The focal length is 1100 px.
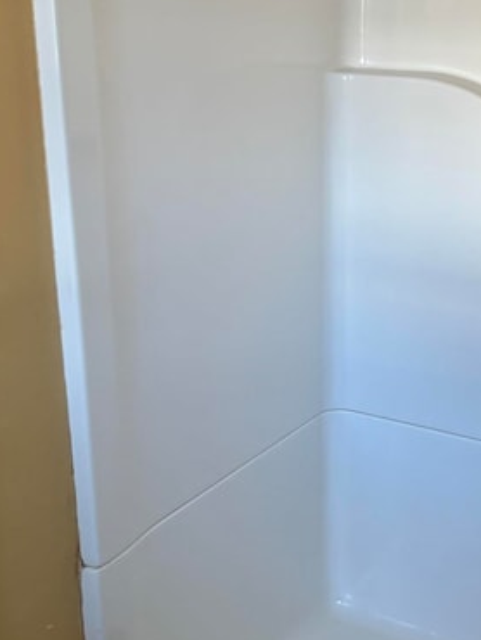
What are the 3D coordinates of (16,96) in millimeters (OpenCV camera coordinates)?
(-280, -282, 1416)

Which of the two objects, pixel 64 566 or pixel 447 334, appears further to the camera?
pixel 447 334

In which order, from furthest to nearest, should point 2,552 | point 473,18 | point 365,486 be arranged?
point 365,486
point 473,18
point 2,552

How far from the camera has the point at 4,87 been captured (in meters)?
1.40

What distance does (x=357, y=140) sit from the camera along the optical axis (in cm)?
198

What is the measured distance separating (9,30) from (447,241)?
879 mm

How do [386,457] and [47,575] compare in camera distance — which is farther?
[386,457]

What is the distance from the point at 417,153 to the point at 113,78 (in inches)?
24.9

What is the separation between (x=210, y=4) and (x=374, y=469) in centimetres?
95

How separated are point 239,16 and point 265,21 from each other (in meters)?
0.07

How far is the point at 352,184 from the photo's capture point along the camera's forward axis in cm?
201

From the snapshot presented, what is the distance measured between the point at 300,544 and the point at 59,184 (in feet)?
3.16

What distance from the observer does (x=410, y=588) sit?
2.16 metres

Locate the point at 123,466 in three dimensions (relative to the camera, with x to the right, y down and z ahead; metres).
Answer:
(-0.17, 0.22, 1.65)

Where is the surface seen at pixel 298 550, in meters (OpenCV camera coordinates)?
(0.11, 0.45, 2.13)

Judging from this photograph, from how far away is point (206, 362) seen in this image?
1.79 m

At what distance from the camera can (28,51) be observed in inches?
55.9

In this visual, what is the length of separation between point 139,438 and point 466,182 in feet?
2.34

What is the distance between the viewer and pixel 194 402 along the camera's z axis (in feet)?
5.82

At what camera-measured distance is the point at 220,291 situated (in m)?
1.79

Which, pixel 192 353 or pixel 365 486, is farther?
pixel 365 486

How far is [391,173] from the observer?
1.96 metres

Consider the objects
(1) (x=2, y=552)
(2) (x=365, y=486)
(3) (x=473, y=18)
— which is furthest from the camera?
(2) (x=365, y=486)
